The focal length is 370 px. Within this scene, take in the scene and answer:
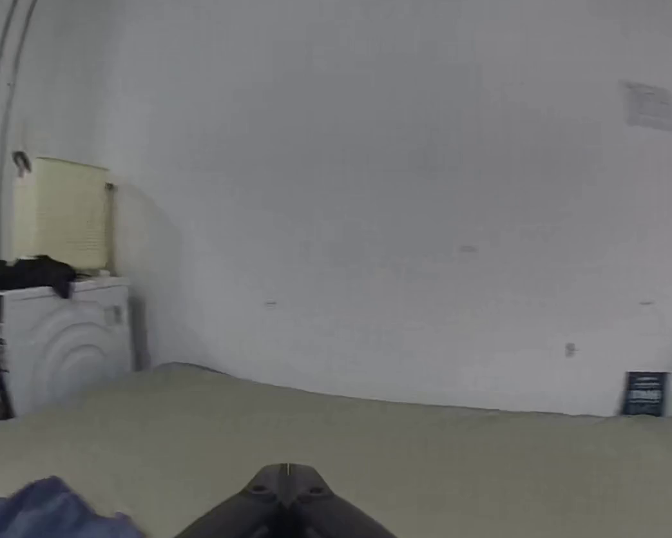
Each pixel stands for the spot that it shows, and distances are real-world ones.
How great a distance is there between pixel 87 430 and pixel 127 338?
627mm

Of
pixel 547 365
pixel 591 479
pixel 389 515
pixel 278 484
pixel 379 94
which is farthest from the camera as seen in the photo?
pixel 379 94

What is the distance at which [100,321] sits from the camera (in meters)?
1.123

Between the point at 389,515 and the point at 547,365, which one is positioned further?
the point at 547,365

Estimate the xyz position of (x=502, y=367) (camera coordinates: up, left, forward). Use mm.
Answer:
(-281, -507, 1006)

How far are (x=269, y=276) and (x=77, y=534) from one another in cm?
96.7

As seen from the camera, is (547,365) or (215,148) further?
(215,148)

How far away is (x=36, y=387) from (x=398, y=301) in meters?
1.175

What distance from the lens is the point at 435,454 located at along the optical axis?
70.2 centimetres

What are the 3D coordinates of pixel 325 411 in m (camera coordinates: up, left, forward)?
(-0.376, 0.024, 0.922)

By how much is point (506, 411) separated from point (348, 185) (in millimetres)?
826

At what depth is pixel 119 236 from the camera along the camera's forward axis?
145.1cm

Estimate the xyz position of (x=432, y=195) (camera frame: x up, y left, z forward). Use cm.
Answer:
(22.2, -28.9, 107.2)

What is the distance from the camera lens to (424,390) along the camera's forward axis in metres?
1.074

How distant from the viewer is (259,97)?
1232 mm

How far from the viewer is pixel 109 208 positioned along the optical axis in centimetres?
146.1

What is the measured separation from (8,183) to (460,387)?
224.5 centimetres

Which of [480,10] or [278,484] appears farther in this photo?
[480,10]

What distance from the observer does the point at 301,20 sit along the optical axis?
1180 millimetres

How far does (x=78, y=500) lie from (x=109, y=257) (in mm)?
1259

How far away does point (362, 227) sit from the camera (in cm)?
113.5

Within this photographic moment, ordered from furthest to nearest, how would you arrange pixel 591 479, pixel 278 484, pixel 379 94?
pixel 379 94, pixel 591 479, pixel 278 484

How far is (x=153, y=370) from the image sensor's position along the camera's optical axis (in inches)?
45.82
